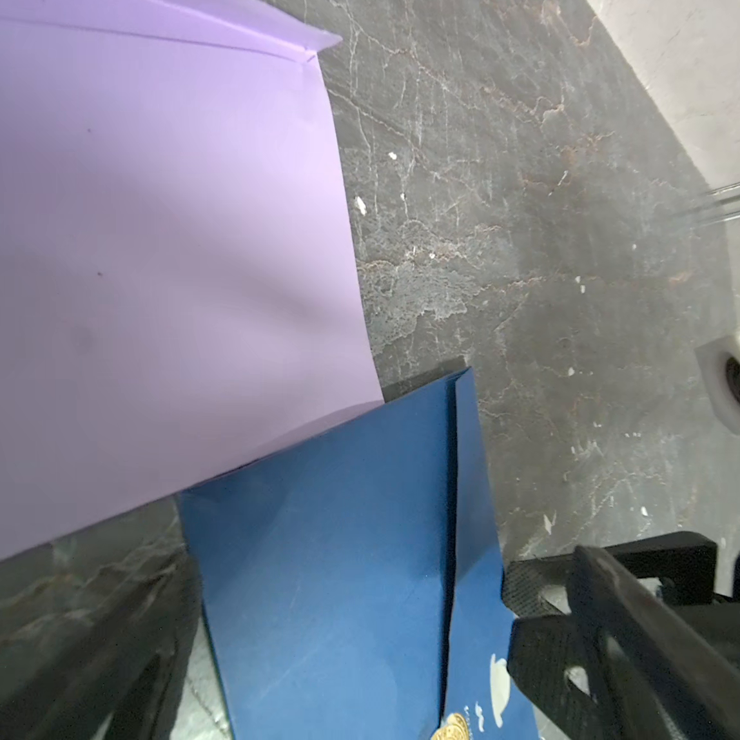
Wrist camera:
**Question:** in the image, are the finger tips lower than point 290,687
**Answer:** no

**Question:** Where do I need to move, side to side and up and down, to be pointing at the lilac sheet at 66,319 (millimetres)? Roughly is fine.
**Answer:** 64mm left, 52mm up

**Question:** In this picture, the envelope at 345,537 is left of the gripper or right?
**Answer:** left

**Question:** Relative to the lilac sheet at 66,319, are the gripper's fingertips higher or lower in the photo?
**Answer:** lower

